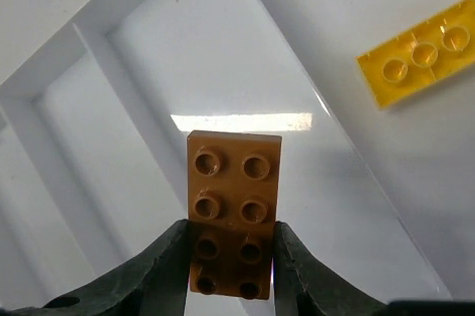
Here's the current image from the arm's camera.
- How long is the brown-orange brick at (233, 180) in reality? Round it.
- 6 cm
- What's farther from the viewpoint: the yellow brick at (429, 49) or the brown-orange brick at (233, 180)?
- the yellow brick
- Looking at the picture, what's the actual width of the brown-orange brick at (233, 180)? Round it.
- 3 cm
